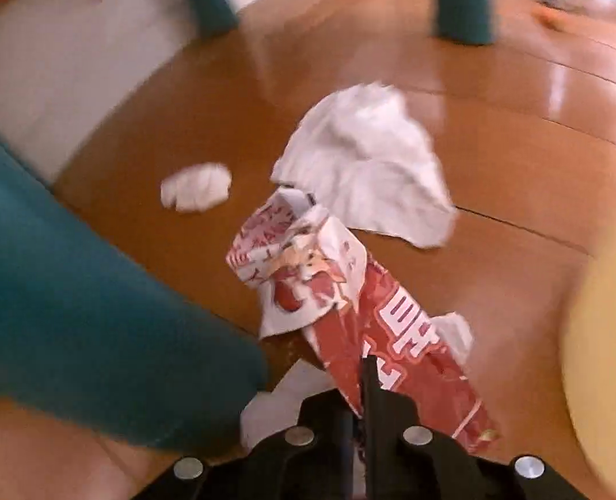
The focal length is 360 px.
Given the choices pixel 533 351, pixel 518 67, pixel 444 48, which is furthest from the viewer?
pixel 444 48

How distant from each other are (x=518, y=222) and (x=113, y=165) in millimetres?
416

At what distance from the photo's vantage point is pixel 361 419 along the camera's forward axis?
0.084 meters

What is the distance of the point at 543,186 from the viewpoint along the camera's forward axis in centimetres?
19.8

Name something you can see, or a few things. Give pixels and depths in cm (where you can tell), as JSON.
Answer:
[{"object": "wooden floor", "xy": [531, 171], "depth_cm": 20.7}, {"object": "teal leg", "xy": [41, 286]}, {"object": "large crumpled white paper", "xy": [375, 165], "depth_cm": 23.2}, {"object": "small white wad", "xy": [197, 187], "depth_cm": 27.6}, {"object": "crumpled red-and-white wrapper", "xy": [358, 309]}]

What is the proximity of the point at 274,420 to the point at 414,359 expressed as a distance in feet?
0.259

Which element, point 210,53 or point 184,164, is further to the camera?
point 210,53

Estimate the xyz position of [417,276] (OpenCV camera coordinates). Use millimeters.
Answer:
(60, 14, 189)

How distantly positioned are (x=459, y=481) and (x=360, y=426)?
0.034 meters

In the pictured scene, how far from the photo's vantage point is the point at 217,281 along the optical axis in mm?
229

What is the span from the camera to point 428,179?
0.216 metres

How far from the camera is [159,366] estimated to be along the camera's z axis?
4.61 inches

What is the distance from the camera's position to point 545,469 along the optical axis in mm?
51

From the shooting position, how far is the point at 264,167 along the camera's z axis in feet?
0.911

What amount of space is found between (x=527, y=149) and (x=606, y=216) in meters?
0.078

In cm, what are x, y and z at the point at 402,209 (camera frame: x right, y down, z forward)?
(5.8, -2.6, 21.2)

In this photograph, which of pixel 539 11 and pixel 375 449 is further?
pixel 539 11

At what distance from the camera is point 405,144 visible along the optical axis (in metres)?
0.234
